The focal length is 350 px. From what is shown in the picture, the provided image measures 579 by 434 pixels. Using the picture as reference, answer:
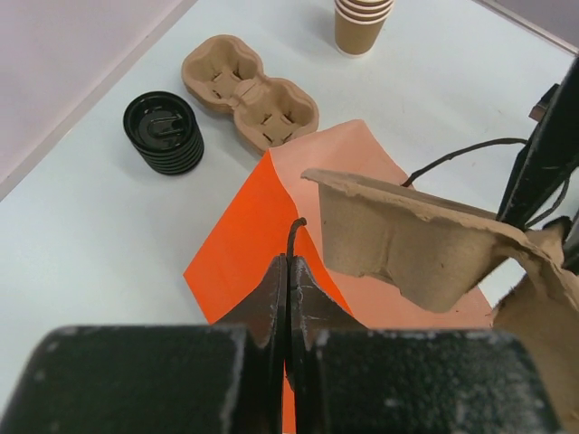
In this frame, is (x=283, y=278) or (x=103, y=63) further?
(x=103, y=63)

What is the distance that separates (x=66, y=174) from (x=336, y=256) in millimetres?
512

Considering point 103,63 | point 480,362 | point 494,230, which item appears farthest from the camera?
point 103,63

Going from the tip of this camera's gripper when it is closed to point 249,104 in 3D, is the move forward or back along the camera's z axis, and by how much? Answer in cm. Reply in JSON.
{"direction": "forward", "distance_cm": 34.4}

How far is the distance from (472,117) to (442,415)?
62.7cm

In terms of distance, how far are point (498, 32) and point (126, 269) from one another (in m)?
0.717

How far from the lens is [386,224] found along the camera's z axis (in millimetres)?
159

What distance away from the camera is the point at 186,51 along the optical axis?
1.912 feet

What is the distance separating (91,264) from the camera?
499 millimetres

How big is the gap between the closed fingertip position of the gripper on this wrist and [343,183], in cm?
4.2

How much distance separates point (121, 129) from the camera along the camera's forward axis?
21.57 inches

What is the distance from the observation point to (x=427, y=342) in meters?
0.034

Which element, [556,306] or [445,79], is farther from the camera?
[445,79]

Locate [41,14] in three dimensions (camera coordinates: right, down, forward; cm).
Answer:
(-31.6, -25.8, 44.0)

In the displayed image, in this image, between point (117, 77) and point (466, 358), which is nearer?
point (466, 358)

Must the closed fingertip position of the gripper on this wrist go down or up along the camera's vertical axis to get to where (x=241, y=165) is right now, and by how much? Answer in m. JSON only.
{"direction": "up", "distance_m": 0.099}

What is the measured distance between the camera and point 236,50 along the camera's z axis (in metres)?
0.516

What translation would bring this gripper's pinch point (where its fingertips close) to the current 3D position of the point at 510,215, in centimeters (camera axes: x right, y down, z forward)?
(9.9, -1.9, 0.7)

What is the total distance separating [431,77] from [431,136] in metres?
0.108

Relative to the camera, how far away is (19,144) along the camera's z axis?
1.712 ft

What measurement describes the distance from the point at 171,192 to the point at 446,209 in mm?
458

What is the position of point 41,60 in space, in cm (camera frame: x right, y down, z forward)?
(-34.0, -21.6, 47.3)

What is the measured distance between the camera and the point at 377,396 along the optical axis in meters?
0.031

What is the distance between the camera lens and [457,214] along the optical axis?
13.6 cm

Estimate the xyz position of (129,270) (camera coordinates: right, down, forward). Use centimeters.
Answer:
(-23.1, 7.2, 49.8)

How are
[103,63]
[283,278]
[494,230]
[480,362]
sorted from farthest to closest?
[103,63] → [494,230] → [283,278] → [480,362]

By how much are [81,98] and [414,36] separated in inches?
22.01
